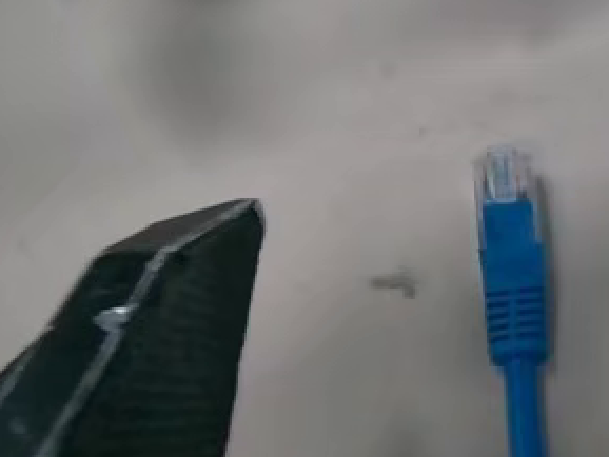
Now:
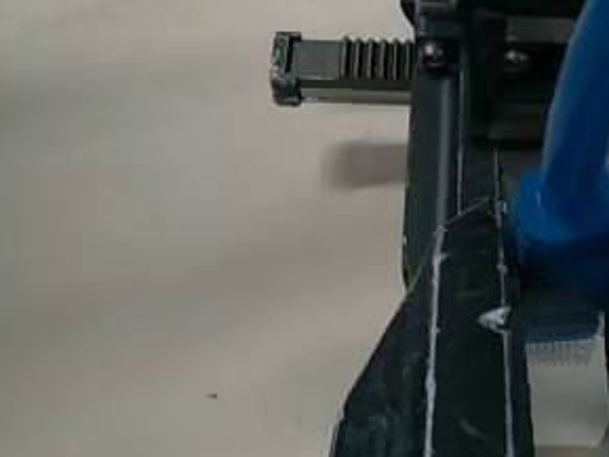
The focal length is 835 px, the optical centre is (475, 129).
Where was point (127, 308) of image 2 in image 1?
out of view
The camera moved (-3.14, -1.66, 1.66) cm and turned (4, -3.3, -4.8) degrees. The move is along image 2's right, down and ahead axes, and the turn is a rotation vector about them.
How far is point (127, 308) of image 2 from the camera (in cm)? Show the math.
Same point in image 1: out of view, so can't triangulate
Depth by eye ≈ 14.9 cm
